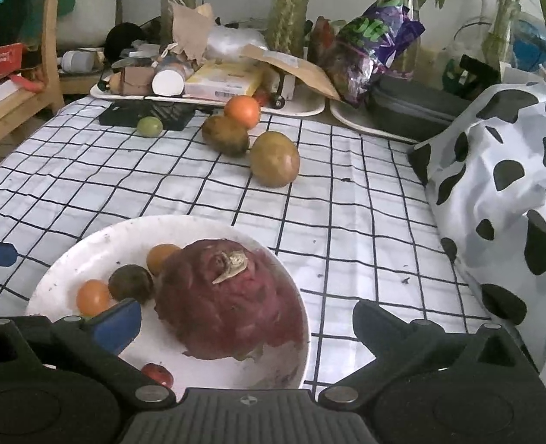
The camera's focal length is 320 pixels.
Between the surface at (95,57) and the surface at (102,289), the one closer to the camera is the surface at (102,289).
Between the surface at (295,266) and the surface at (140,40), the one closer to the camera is the surface at (295,266).
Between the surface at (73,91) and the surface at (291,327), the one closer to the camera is the surface at (291,327).
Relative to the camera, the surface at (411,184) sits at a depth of 39 cm.
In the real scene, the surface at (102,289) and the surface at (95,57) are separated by 94 cm, point to point.
